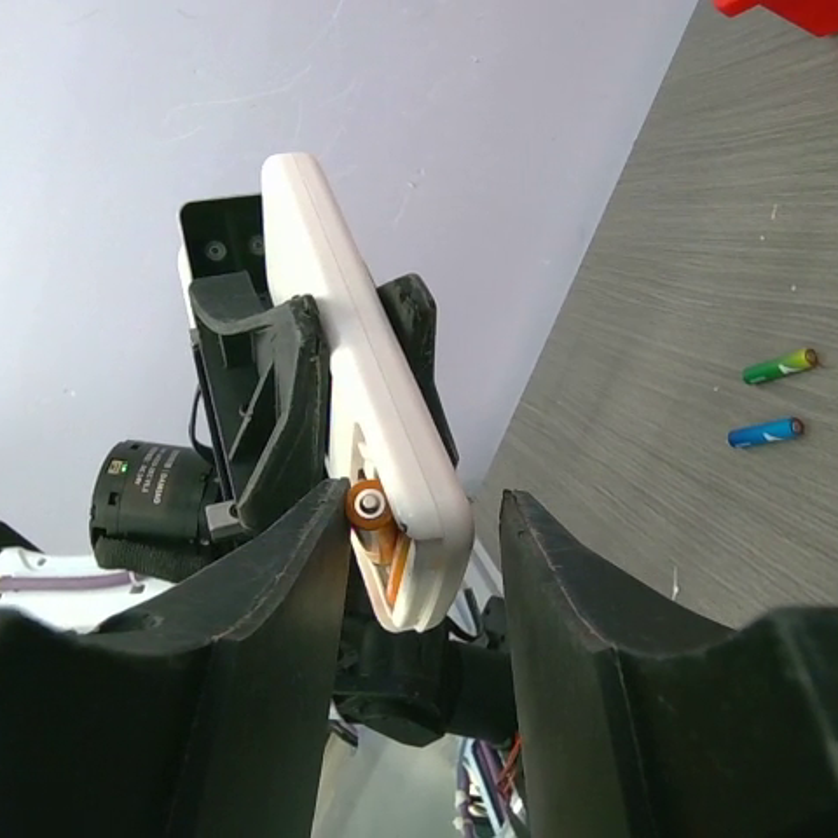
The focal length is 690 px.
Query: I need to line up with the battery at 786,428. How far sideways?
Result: 7.1 in right
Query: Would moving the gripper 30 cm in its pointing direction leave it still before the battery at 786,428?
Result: no
